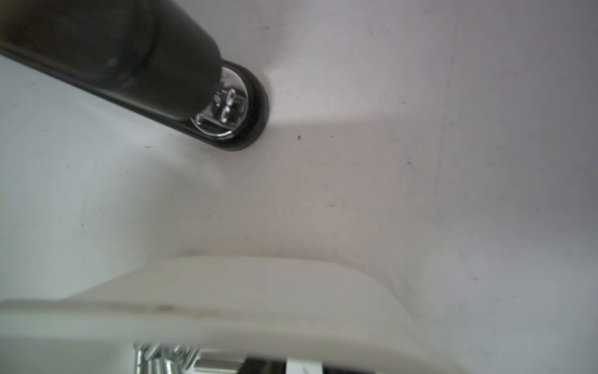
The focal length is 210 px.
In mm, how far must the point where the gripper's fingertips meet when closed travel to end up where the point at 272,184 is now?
53

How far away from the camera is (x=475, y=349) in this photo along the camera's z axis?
0.096 metres

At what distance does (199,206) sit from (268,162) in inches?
1.58

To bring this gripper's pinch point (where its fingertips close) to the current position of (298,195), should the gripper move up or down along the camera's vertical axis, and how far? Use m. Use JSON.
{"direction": "up", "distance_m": 0.047}

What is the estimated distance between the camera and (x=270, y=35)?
0.096m

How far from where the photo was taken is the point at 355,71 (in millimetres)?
93

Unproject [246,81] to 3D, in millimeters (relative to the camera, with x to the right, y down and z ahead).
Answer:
(-22, -42, 90)

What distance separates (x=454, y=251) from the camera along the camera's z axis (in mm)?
94

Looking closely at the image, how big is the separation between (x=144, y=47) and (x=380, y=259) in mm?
106

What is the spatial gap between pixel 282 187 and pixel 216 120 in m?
0.040

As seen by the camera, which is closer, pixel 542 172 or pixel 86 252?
pixel 542 172

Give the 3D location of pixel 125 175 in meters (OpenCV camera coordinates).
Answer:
(-0.088, -0.005, 0.106)

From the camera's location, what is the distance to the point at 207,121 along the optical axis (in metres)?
0.091

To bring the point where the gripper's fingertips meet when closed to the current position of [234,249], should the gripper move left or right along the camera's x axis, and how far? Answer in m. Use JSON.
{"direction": "left", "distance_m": 0.032}

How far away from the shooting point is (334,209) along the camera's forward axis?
0.098 metres

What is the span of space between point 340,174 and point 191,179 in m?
0.073

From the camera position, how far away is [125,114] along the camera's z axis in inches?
4.12

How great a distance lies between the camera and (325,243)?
0.324 ft

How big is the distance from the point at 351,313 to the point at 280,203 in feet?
0.169

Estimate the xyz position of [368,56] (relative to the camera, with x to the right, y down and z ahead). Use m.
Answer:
(0.031, -0.053, 0.092)

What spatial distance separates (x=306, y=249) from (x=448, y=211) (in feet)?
0.216

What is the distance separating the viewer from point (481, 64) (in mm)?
89

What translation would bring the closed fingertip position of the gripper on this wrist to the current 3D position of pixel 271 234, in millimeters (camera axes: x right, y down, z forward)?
(-14, -29, 6)
